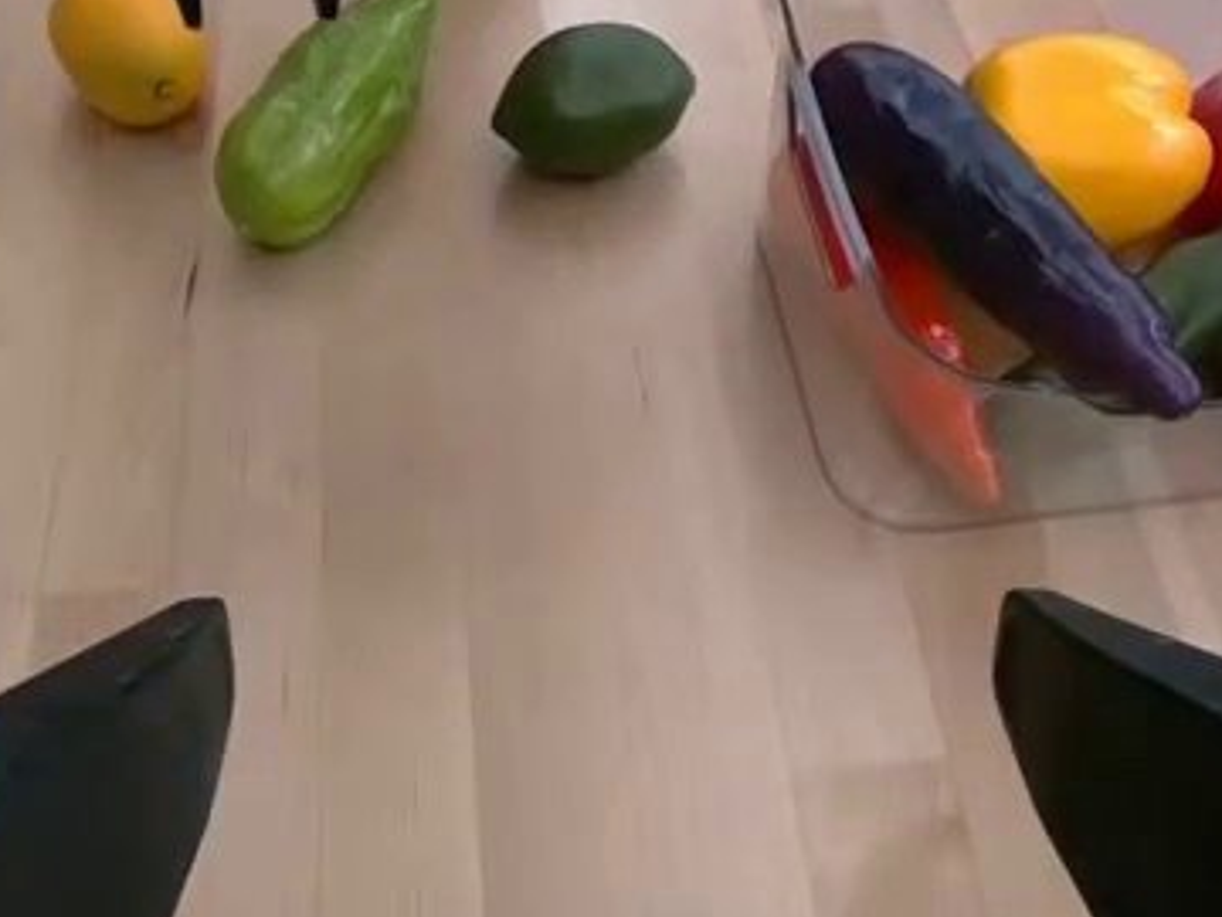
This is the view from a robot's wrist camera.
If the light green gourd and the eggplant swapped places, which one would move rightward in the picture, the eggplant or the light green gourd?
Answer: the light green gourd
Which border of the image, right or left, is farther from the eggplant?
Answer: left
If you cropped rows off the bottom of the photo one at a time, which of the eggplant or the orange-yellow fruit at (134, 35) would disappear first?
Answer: the eggplant
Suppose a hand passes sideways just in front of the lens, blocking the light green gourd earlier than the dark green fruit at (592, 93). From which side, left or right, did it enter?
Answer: left
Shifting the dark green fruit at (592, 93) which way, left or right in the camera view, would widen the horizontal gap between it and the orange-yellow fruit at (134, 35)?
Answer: right
